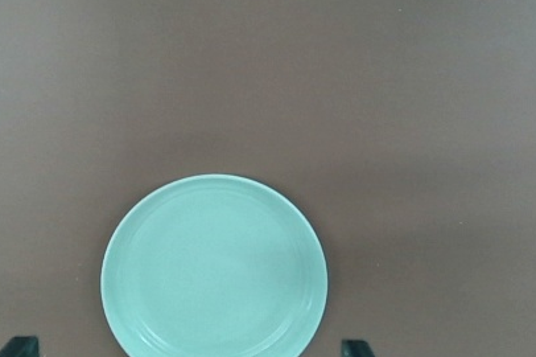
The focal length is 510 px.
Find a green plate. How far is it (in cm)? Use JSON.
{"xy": [215, 280], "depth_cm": 47.0}
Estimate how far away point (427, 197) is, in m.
0.466
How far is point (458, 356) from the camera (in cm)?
48.3
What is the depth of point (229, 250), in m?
0.466
